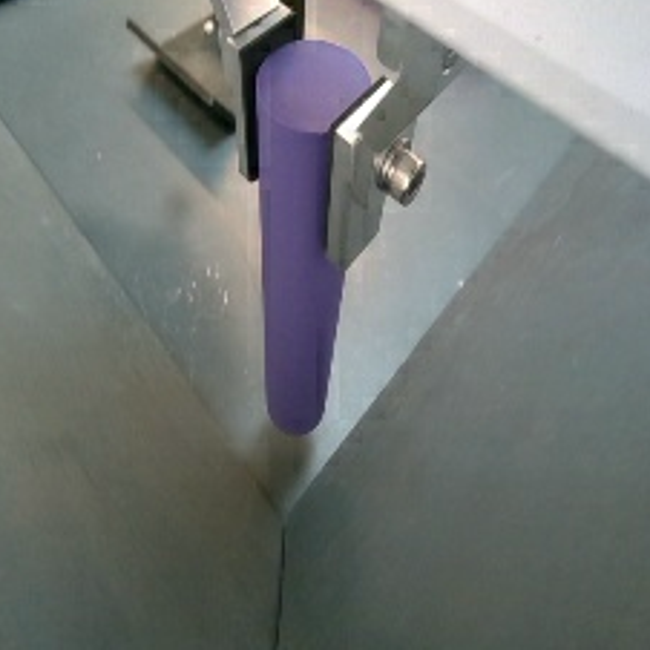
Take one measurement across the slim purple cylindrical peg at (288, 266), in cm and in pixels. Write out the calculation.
True span ≈ 14.2 cm
Edge pixels: (269, 409), (319, 42)
Apparent span = sqrt((319 - 269)^2 + (409 - 42)^2) = 370 px
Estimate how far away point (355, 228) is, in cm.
12.6
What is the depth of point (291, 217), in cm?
13.6
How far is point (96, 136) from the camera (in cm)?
37.8
